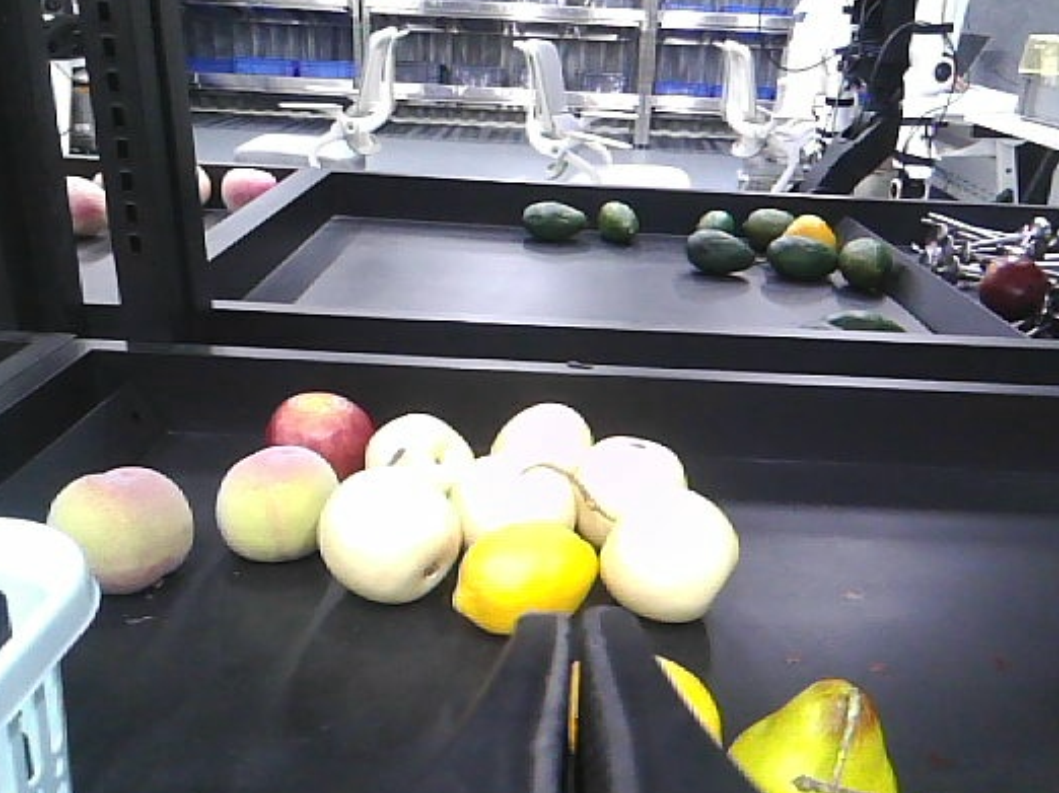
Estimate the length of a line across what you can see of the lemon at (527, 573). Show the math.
Real span ~ 8.8 cm
Edges: (453, 597), (593, 552)
Span in the image = sqrt((593 - 453)**2 + (597 - 552)**2) = 147 px
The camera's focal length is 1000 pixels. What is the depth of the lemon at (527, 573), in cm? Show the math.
Distance = focal length * real span / span in the image = 1000 * 8.8 / 147 = 59.9 cm
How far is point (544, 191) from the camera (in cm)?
155.9
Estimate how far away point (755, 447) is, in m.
0.841
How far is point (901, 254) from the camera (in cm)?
131.9
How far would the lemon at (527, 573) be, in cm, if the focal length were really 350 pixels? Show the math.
Distance = focal length * real span / span in the image = 350 * 8.8 / 147 = 21.0 cm
